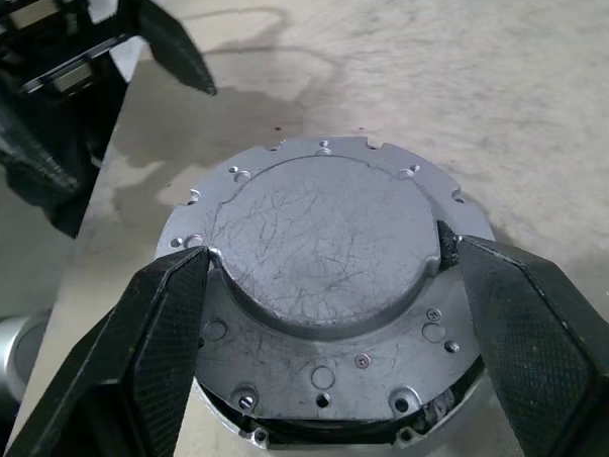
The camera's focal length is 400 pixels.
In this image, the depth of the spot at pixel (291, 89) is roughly 23.1 centimetres.
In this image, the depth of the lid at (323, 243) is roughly 10.0 centimetres.
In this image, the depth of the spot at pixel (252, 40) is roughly 27.3 centimetres.
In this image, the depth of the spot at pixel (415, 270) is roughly 9.4 centimetres.
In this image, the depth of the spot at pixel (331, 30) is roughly 26.0 centimetres.
